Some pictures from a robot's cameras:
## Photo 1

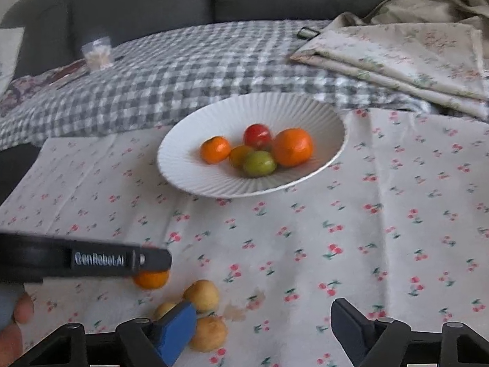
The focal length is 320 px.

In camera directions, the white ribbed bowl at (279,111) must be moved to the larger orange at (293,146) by 0 inches right, 3 inches down and 4 inches back.
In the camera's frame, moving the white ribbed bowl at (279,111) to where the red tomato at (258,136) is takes 1 inch left, 2 inches down and 2 inches back.
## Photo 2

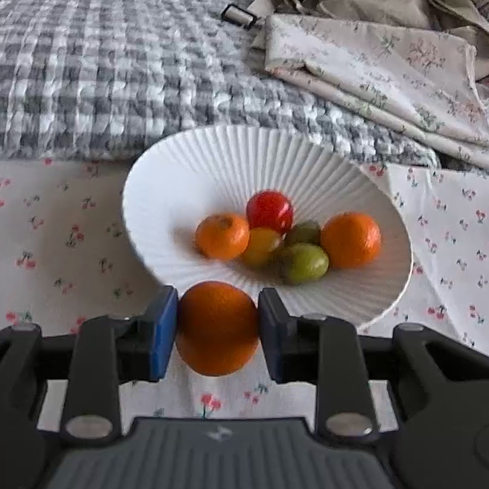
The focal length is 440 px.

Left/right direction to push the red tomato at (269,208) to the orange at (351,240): right.
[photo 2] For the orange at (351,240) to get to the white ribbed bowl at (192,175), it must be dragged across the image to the left.
